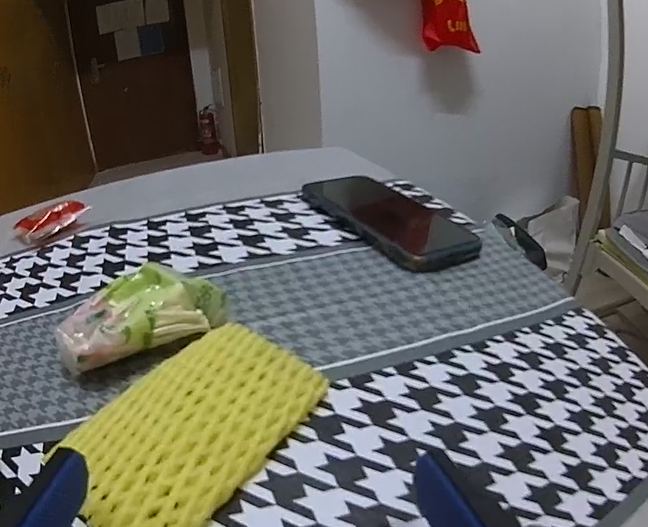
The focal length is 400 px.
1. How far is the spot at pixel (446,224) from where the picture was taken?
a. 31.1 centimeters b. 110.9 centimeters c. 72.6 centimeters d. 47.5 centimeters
a
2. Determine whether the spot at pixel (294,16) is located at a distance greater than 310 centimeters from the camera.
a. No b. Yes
a
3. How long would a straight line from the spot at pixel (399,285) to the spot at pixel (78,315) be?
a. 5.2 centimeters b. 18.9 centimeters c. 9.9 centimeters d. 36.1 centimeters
b
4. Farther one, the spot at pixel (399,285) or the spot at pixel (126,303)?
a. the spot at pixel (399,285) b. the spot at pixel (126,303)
a
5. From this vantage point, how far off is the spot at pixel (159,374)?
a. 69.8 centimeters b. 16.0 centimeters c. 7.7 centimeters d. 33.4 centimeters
b
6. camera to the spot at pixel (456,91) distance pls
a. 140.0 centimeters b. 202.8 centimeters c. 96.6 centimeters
a
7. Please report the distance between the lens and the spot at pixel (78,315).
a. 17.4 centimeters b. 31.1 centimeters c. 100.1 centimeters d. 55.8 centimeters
a
